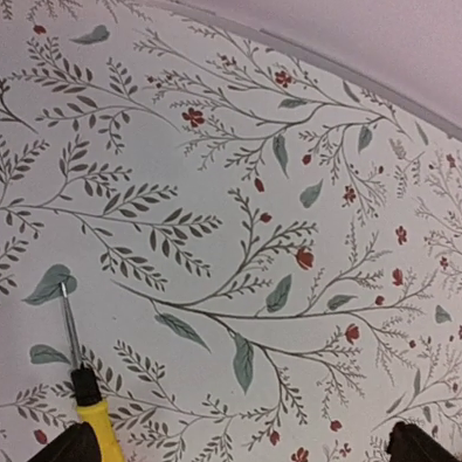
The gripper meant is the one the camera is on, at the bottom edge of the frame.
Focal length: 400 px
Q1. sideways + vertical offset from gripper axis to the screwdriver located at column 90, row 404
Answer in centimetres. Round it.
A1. Left 8 cm, then down 7 cm

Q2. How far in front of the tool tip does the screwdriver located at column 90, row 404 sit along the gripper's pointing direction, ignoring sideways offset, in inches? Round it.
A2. Approx. 3 in

